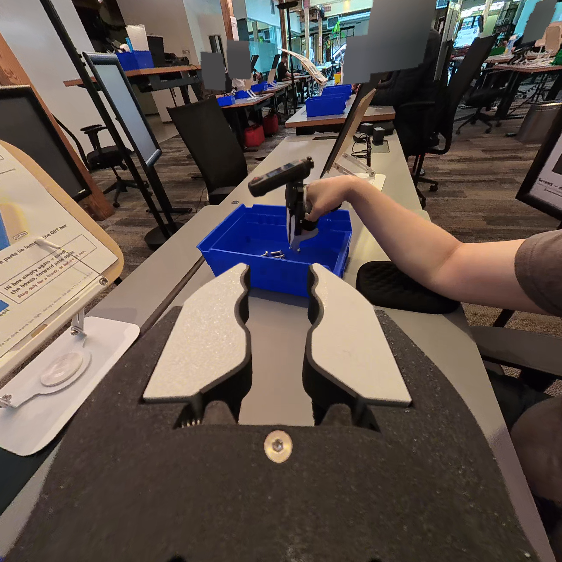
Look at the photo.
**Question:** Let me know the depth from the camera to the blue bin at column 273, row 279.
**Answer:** Approx. 48.4 cm.

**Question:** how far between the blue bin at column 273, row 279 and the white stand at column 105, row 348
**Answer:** Approx. 34.2 cm.

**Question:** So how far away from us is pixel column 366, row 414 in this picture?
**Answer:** Approx. 6.2 cm.

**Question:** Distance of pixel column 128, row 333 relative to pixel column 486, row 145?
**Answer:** Approx. 438.3 cm.

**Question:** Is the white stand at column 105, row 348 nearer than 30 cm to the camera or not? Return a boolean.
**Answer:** False

